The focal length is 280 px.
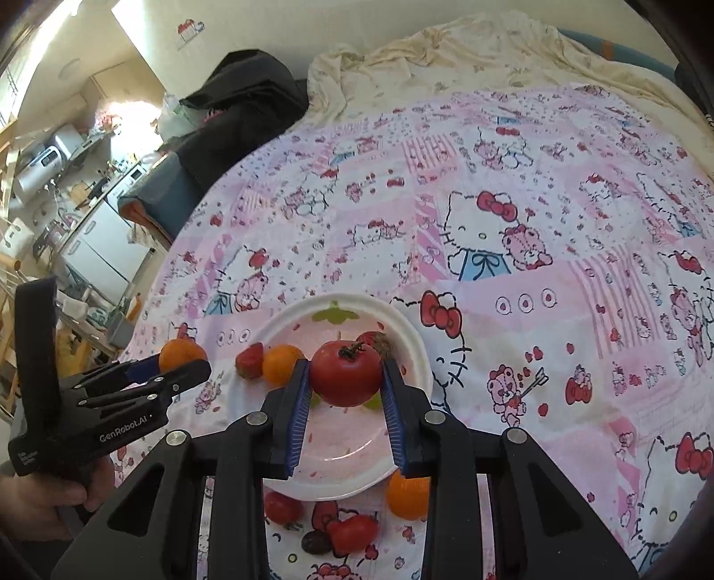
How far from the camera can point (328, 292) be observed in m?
0.30

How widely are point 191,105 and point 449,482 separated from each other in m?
1.33

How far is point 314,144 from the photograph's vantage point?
0.61 meters

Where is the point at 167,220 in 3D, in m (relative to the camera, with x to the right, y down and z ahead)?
(-0.379, -0.162, 0.480)

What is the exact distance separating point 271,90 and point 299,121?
201 mm

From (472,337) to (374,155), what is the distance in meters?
0.38

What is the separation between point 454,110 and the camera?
47.3 centimetres

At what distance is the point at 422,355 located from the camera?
0.21m

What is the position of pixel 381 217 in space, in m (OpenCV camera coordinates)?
(0.046, -0.104, 0.347)

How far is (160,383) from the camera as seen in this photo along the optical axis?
142mm

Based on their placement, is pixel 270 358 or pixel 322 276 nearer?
pixel 270 358

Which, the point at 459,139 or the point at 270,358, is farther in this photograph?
the point at 459,139

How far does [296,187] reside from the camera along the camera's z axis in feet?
1.55

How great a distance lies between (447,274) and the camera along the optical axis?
248 millimetres

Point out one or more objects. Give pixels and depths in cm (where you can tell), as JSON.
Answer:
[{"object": "dark garment", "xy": [241, 103], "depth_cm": 81.3}, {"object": "plate", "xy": [338, 446], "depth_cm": 21.5}, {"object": "pink cartoon-cat bedspread", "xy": [535, 222], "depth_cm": 23.7}, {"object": "dark fruit", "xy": [314, 541]}, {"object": "red tomato", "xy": [346, 374], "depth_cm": 10.2}]

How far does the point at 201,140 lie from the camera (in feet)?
1.90

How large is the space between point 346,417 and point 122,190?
2.97 meters

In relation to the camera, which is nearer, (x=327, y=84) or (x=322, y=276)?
(x=322, y=276)
